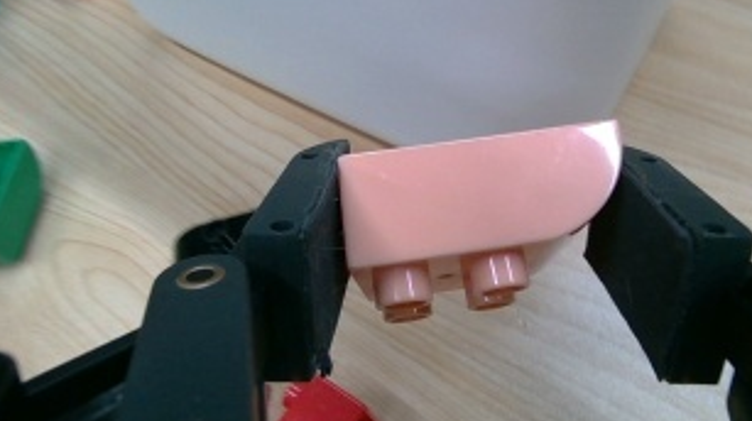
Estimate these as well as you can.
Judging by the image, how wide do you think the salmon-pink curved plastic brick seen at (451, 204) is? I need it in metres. 0.03 metres
